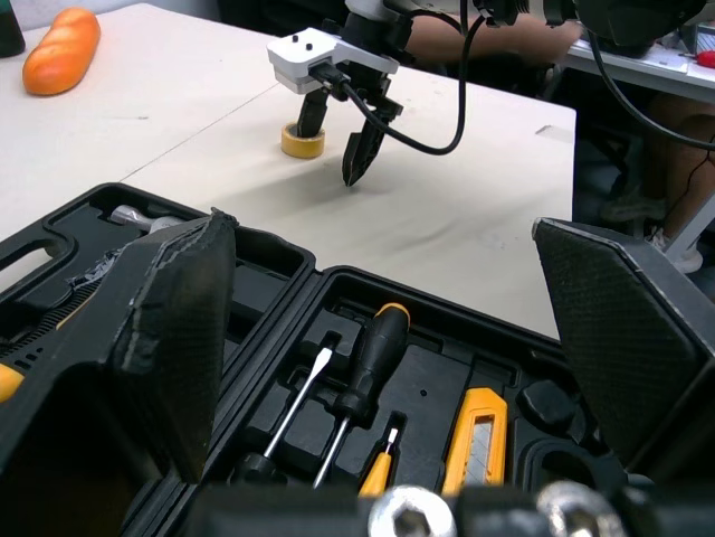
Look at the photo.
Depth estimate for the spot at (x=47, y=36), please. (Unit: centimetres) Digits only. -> 54.1
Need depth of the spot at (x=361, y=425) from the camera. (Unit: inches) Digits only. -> 8.8
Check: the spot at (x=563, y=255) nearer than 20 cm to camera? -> yes
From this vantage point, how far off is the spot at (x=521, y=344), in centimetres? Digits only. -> 26.2
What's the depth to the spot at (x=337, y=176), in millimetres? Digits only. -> 447
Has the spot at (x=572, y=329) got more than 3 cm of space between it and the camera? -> yes
